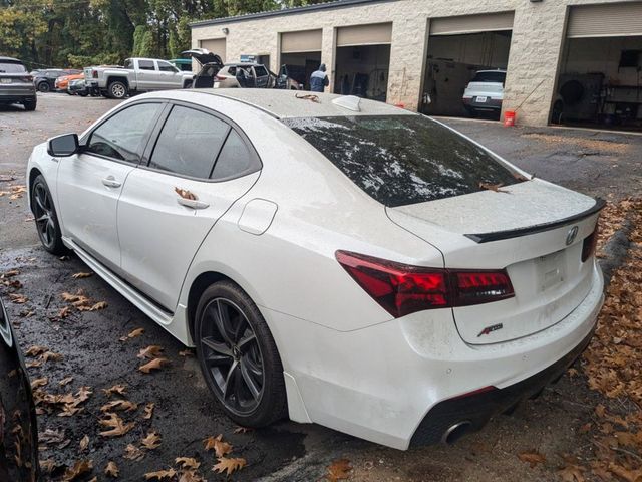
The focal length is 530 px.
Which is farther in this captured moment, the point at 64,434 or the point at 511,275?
the point at 64,434

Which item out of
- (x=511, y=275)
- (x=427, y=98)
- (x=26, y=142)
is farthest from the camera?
(x=427, y=98)

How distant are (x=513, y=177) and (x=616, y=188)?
636 centimetres

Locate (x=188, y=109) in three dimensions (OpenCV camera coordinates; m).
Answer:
(-0.84, -0.82, 3.33)

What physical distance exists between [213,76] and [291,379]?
58.5 feet

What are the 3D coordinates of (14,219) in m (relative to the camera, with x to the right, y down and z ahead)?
(-3.71, -0.26, 6.42)

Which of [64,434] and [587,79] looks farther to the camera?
[587,79]

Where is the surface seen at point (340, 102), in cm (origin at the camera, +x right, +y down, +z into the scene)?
(13, -88, 339)

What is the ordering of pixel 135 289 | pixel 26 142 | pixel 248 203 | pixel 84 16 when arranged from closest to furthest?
pixel 248 203, pixel 135 289, pixel 26 142, pixel 84 16

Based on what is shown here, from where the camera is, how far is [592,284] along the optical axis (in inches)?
110

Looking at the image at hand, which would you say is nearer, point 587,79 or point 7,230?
point 7,230

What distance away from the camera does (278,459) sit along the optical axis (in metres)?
2.53

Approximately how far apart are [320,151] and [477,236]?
3.05ft

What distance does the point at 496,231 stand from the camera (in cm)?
213

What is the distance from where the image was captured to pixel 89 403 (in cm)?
293

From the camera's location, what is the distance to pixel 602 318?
3.96 metres

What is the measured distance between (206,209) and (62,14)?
53.9 meters

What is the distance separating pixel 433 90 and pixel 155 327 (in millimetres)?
20586

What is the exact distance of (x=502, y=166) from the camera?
3.23 m

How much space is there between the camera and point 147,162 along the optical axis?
3449 millimetres

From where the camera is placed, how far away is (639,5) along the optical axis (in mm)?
14555

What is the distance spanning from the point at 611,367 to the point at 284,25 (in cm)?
2344

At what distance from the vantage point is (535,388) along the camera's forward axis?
2254 mm
